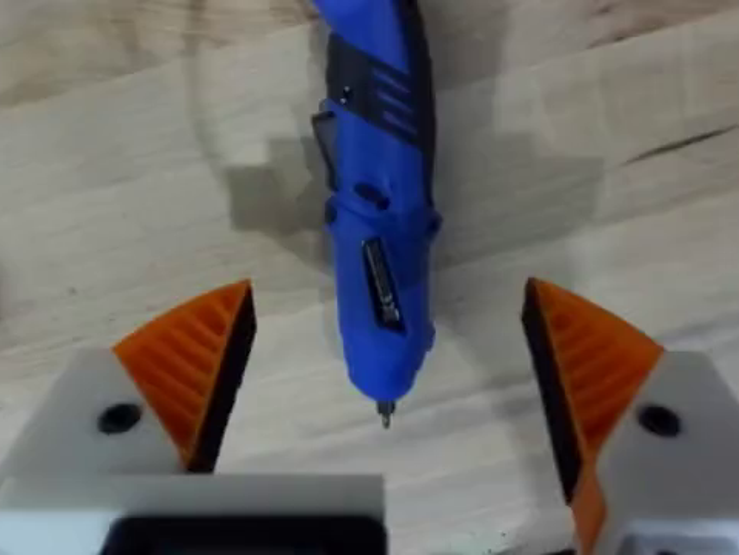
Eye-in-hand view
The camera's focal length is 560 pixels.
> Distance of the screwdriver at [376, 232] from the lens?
~25.3 centimetres
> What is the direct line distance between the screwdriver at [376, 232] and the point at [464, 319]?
~9.6 centimetres
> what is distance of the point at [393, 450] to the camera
~35.9 centimetres
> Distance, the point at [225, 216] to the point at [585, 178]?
~18.7 centimetres
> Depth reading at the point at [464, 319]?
~32.1 centimetres
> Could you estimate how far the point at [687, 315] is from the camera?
~32.8 centimetres
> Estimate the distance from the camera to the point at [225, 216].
~28.8 centimetres
